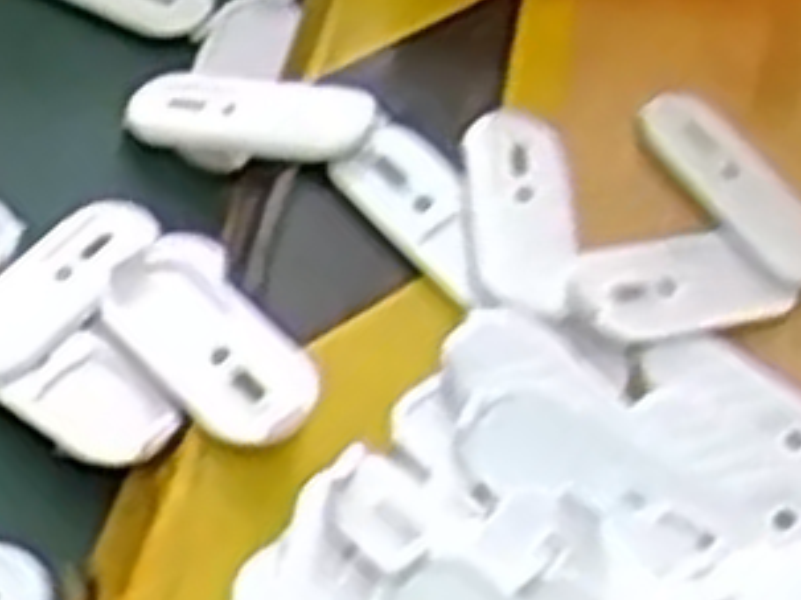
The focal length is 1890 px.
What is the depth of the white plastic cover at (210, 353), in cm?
31.9
